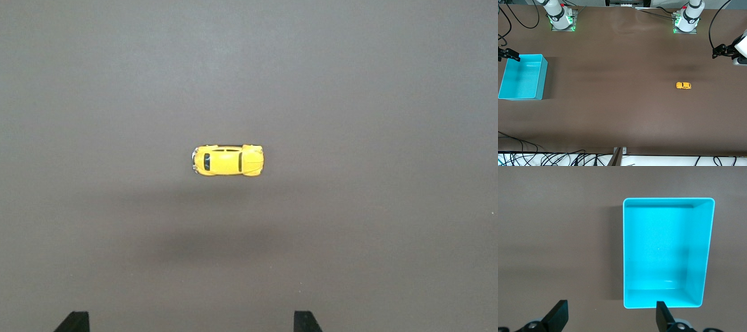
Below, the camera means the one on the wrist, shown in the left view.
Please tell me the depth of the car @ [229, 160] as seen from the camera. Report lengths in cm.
Around 51.6 cm.
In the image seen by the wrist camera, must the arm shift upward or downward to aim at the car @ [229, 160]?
Head up to aim at the car @ [229, 160].
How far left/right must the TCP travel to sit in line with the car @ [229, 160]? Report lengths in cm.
Best guess: 3.1 cm right.
